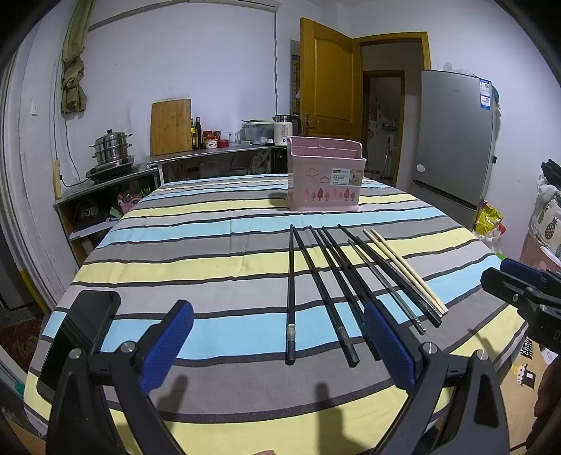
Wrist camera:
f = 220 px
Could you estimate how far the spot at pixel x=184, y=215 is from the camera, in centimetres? 38.8 cm
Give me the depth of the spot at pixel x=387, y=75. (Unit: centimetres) 221.3 cm
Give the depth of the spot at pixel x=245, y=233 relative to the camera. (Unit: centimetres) 32.7 cm
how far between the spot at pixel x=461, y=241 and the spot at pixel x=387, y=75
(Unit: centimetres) 341.5 cm
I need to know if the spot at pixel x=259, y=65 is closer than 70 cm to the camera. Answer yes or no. no
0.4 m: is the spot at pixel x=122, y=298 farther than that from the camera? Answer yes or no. no
